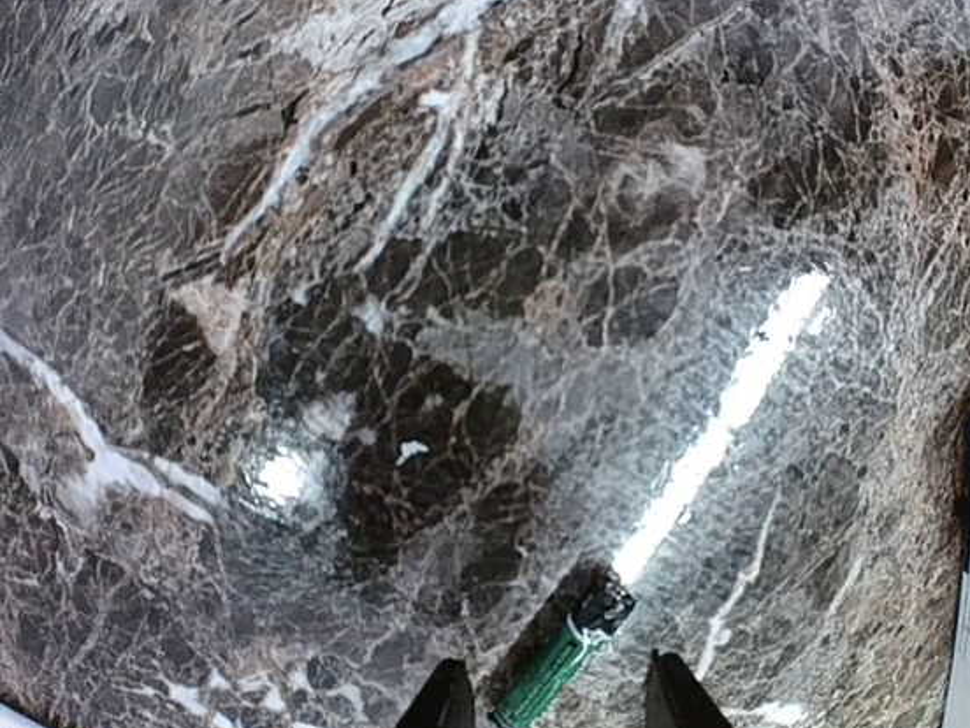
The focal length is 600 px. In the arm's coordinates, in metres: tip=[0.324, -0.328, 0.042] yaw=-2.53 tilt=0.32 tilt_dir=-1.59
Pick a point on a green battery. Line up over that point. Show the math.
Green battery: at (607, 605)
Spot straight below the gripper: (536, 605)
Gap right in the picture ≈ 0.013 m
Gap up in the picture ≈ 0.003 m
Picture right, in the arm's axes = (cos(yaw), sin(yaw)) = (cos(-2.53), sin(-2.53)) = (-0.819, -0.574)
Picture up, in the arm's axes = (-sin(yaw), cos(yaw)) = (0.574, -0.819)
Move = gap right × picture right + gap up × picture up = 0.013 × (-0.819, -0.574) + 0.003 × (0.574, -0.819) = (-0.009, -0.010) m
Goal = tip + move = (0.324, -0.328) + (-0.009, -0.010) = (0.315, -0.338) m
Distance to move = √((-0.009)² + (-0.010)²) = 0.013 m
Lined up before moving (within 0.02 m)? 0.013 < 0.02, so yes
